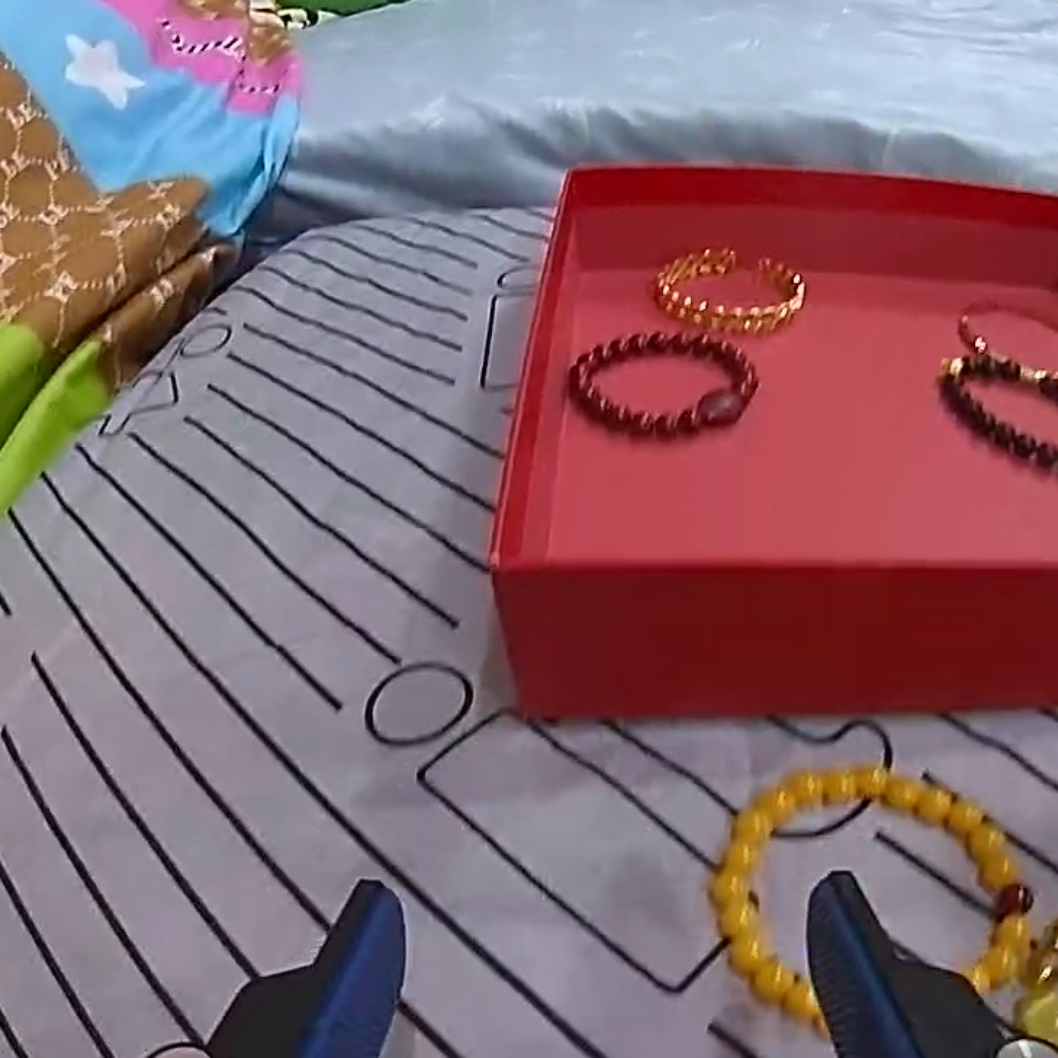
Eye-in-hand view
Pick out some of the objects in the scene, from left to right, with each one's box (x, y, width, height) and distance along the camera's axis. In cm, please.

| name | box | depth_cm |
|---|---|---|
| dark red bead bracelet | [567, 332, 192, 106] | 27.5 |
| gold bracelet | [653, 248, 152, 87] | 32.1 |

